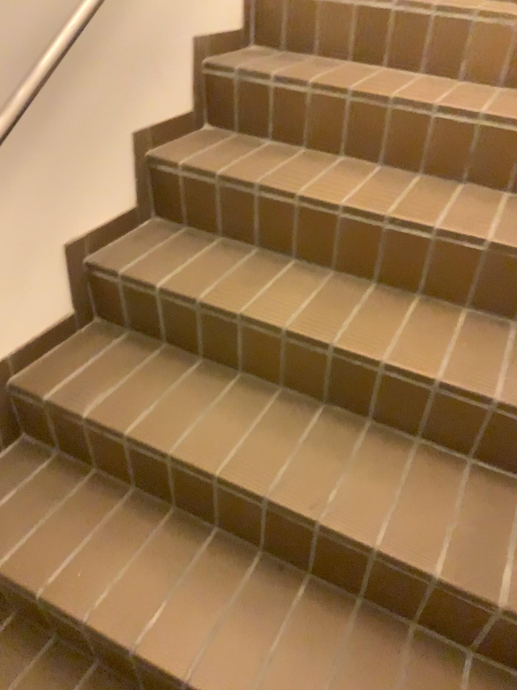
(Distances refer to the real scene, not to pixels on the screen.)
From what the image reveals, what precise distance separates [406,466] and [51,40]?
3.43 feet

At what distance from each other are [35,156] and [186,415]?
23.8 inches

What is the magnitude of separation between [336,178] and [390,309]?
1.28ft

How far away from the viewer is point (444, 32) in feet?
5.03

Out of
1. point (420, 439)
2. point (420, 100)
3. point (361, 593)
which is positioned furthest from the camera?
point (420, 100)

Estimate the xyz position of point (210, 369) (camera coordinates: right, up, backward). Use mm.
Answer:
(-112, -75, -1365)

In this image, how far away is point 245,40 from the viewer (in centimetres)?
175

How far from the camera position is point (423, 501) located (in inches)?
42.9

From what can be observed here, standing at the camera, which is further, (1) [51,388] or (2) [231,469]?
(1) [51,388]

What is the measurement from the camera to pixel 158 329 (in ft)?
4.64

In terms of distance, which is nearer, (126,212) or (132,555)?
(132,555)

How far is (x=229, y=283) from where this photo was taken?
53.1 inches

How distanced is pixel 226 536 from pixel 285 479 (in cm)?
21

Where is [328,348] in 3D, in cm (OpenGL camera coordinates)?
(15, -2, -119)

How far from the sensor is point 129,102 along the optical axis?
1.37 meters

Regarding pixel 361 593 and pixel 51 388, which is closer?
pixel 361 593

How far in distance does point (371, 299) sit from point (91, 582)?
2.71 ft

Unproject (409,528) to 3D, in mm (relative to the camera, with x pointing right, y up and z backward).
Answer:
(271, -341, -1036)

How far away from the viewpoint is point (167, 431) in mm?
1183

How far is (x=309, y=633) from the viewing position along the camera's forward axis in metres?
1.04

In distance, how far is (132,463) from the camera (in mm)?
1234

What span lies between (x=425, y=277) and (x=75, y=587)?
0.97m

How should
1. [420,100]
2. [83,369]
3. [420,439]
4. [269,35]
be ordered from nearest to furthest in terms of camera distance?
1. [420,439]
2. [83,369]
3. [420,100]
4. [269,35]
